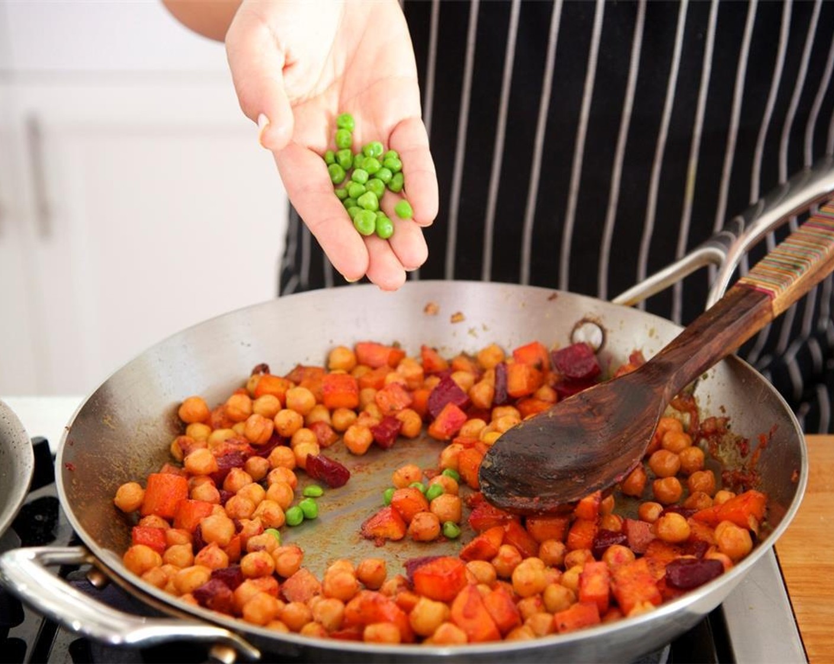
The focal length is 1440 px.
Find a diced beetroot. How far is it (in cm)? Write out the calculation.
Pixel: (692, 572)
Endpoints: (666, 575), (723, 568)
Size in the image = sqrt((723 - 666)^2 + (575 - 568)^2) = 57 px
Physical size: about 2.3 cm
Distance = focal length * physical size / size in the image = 1440 * 2.3 / 57 = 58.1 cm
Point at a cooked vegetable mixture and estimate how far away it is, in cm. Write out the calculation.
Pixel: (490, 570)
Endpoints: (119, 495), (764, 510)
Size in the image = sqrt((764 - 119)^2 + (510 - 495)^2) = 645 px
Physical size: about 29.0 cm
Distance = focal length * physical size / size in the image = 1440 * 29.0 / 645 = 64.7 cm
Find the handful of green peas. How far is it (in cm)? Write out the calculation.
Pixel: (366, 179)
Endpoints: (337, 116), (390, 236)
Size in the image = sqrt((390 - 337)^2 + (236 - 116)^2) = 131 px
Physical size: about 6.2 cm
Distance = focal length * physical size / size in the image = 1440 * 6.2 / 131 = 68.2 cm
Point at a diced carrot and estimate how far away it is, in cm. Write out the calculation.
Pixel: (736, 510)
Endpoints: (694, 519), (766, 504)
Size in the image = sqrt((766 - 694)^2 + (519 - 504)^2) = 74 px
Physical size: about 3.2 cm
Distance = focal length * physical size / size in the image = 1440 * 3.2 / 74 = 62.3 cm
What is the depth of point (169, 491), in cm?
64.8
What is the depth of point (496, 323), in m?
0.769
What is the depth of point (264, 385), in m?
0.728
